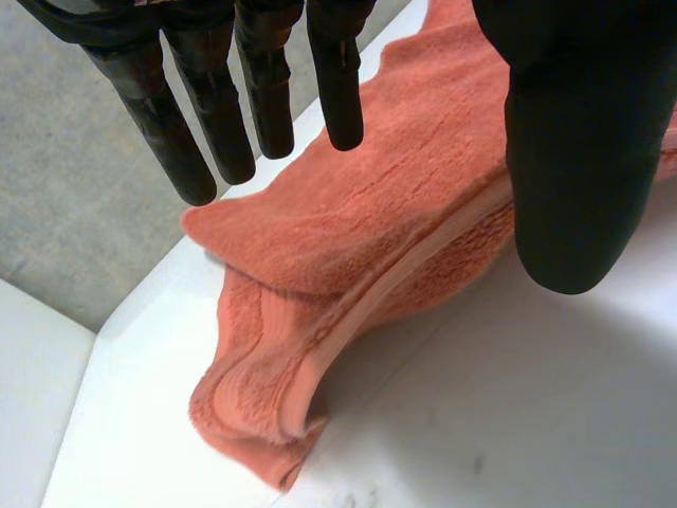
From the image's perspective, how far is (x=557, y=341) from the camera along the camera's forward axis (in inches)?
5.37

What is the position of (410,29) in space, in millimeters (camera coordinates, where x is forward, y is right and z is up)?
(546, 95, 303)

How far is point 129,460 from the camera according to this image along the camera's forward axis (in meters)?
0.293

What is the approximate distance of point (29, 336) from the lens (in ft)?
1.708

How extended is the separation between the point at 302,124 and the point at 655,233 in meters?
0.532

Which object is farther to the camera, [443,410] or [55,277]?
[55,277]

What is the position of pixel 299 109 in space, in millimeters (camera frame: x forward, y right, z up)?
(657, -63, 235)

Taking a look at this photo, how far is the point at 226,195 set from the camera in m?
0.638

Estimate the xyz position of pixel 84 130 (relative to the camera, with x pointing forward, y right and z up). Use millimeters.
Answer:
(564, -350, 174)

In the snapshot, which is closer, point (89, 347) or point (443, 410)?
point (443, 410)

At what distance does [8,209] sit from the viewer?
56.0cm

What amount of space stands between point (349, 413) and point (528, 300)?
0.085 meters

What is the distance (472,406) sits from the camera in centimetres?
14.0

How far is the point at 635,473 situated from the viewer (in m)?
0.103

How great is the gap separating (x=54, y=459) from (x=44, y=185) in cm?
36.3

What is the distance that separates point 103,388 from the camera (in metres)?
0.437

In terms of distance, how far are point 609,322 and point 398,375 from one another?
78 mm

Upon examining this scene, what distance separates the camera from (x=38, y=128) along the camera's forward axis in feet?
1.787

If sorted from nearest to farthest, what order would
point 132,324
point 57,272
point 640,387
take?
1. point 640,387
2. point 132,324
3. point 57,272

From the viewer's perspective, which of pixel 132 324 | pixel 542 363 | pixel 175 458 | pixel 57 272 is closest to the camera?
pixel 542 363

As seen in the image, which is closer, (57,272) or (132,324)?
(132,324)

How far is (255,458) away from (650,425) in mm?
151

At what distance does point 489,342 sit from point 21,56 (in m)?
0.646
